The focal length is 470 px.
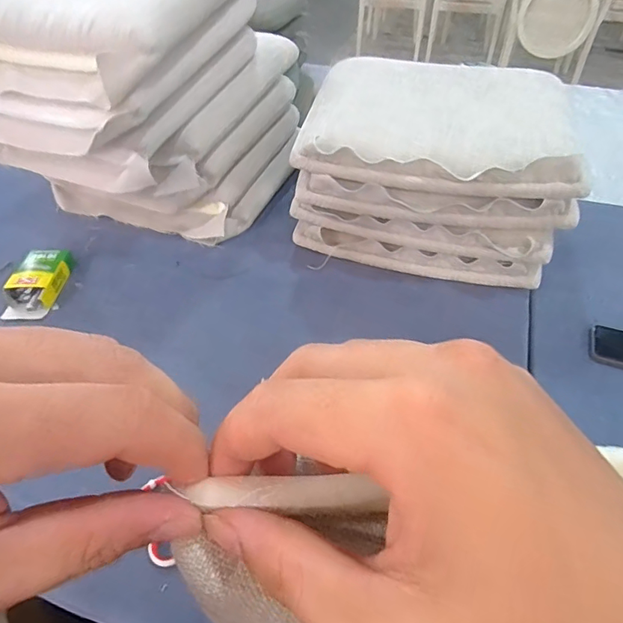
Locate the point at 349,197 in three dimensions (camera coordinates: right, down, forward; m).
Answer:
(0.062, -0.184, 0.761)

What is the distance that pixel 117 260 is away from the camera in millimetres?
914

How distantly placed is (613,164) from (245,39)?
128.4cm

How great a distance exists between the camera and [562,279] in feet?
2.871

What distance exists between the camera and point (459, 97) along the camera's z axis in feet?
2.729

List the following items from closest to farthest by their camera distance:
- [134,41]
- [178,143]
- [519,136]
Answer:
[134,41] → [519,136] → [178,143]

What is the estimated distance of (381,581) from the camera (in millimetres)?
121

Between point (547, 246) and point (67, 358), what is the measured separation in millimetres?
799

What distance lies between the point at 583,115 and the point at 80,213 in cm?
184.2

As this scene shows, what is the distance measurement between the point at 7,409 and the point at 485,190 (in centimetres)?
70.8

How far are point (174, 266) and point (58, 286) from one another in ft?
0.670

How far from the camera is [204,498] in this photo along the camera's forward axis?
15.5 cm

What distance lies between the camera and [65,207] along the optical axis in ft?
3.448

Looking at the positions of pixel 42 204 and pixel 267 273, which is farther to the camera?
pixel 42 204

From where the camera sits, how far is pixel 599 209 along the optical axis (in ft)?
3.598

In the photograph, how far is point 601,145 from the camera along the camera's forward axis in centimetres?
164.3

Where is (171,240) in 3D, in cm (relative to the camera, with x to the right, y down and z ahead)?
(-28.6, -14.4, 96.1)

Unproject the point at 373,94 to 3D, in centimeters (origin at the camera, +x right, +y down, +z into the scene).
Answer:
(10.9, -38.2, 82.9)

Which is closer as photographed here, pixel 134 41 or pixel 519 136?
pixel 134 41

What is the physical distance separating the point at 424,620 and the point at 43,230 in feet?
3.621

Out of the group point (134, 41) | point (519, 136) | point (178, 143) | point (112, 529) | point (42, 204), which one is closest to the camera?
point (112, 529)

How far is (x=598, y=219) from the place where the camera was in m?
1.043

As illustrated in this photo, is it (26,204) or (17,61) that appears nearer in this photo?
(17,61)
